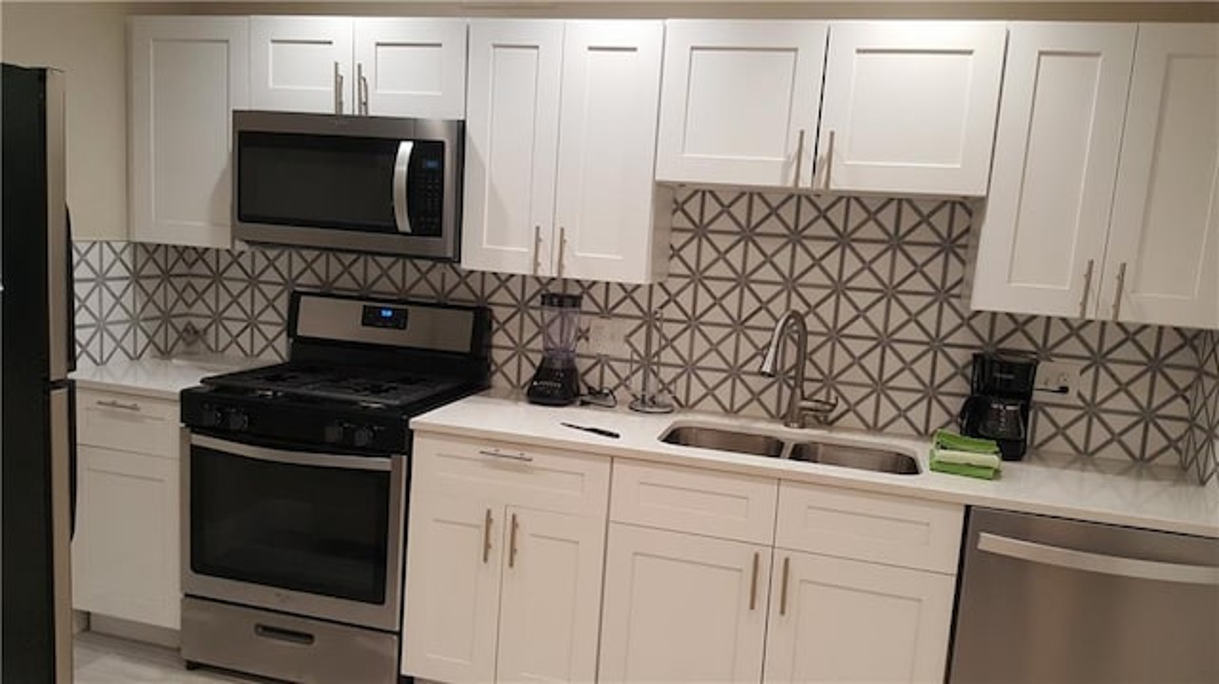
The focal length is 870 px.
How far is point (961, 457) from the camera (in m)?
2.375
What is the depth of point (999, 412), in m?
2.574
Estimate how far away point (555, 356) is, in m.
2.959
